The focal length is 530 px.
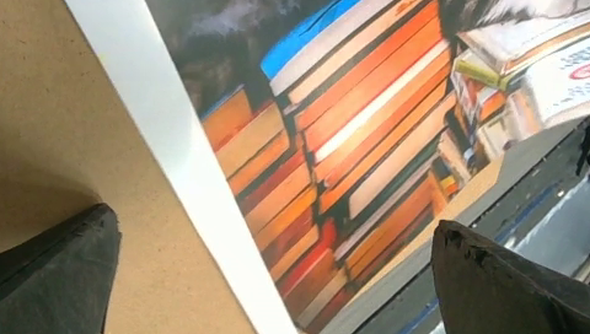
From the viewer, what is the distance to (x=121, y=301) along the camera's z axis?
177 mm

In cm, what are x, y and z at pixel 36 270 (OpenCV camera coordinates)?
(-4.8, 1.9, 9.8)

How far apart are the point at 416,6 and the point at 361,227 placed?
113 millimetres

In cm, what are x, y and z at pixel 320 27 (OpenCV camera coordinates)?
(0.8, -4.6, 17.6)

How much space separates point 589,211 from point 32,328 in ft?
2.47

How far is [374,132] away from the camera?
23.1 cm

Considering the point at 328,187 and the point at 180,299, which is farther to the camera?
the point at 328,187

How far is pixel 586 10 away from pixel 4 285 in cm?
29.9

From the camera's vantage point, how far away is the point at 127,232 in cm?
16.4

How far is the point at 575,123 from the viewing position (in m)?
0.46

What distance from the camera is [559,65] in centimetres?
30.7

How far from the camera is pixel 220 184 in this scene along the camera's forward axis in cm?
18.2

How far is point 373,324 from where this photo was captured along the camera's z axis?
361 millimetres

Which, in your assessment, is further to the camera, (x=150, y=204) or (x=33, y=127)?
(x=150, y=204)

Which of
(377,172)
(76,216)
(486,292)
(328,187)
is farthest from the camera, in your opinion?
(377,172)

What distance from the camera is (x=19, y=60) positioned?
0.12 m

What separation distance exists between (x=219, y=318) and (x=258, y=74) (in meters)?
0.11

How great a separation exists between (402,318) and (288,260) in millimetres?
196

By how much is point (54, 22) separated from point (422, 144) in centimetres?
19.2

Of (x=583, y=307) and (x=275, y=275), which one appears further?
(x=275, y=275)

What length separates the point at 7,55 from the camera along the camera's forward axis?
0.12 metres

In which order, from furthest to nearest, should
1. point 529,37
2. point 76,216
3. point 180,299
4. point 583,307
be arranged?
point 529,37 → point 180,299 → point 76,216 → point 583,307

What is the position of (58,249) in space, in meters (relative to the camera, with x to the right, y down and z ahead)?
(-0.050, 0.017, 0.111)
